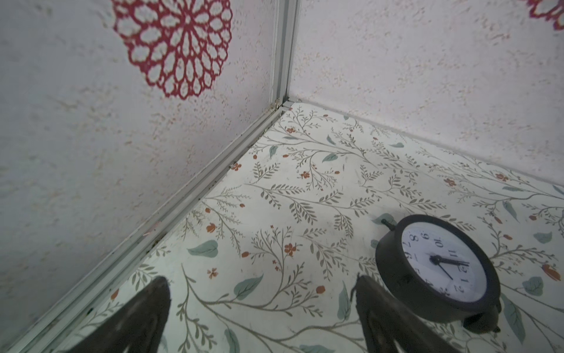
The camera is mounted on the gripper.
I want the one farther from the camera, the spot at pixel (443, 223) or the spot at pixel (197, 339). the spot at pixel (443, 223)
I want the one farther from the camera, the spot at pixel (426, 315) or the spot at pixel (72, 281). the spot at pixel (72, 281)
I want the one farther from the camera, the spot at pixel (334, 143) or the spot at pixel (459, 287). the spot at pixel (334, 143)
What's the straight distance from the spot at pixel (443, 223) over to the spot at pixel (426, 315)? 8.7 centimetres
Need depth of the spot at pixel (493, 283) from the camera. 16.9 centimetres
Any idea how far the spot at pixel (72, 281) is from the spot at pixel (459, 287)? 39.8 centimetres
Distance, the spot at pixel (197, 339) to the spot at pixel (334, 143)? 31.6 centimetres
